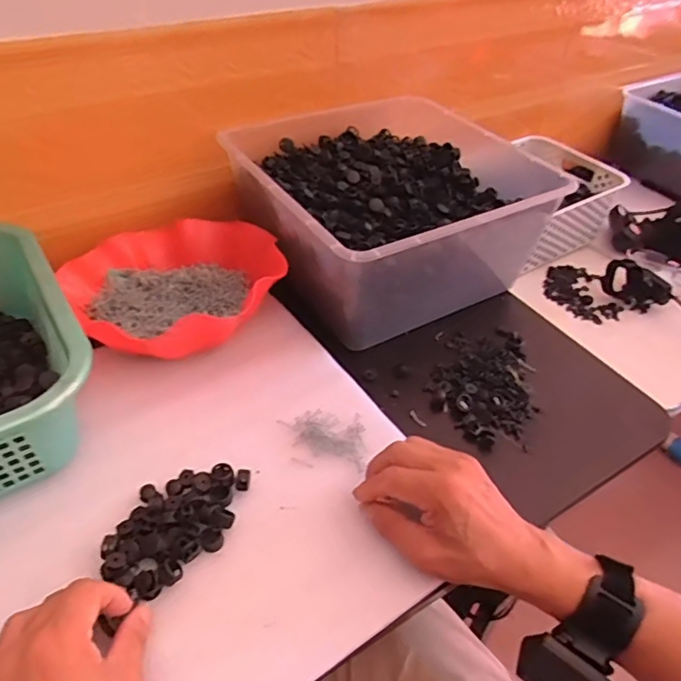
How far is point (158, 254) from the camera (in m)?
0.560
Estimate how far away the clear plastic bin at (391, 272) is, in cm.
66.4
